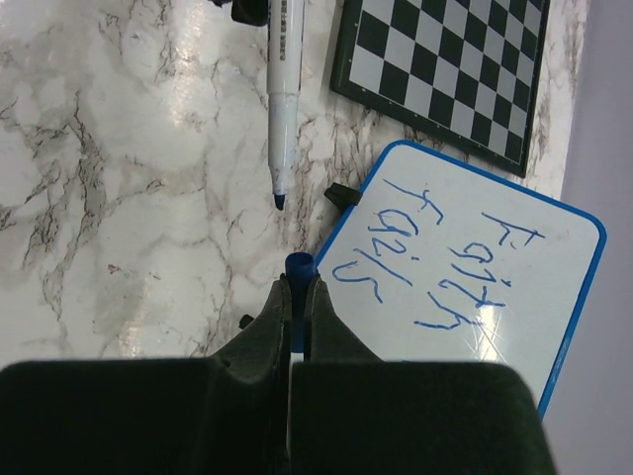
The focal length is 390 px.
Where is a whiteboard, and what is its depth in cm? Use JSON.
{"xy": [453, 264], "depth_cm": 33.5}
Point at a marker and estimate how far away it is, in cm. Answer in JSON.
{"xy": [284, 14], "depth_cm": 10.5}
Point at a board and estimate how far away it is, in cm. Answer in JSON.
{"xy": [447, 66], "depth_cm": 43.2}
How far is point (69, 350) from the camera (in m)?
0.272
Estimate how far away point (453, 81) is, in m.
0.438
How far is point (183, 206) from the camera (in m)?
0.310
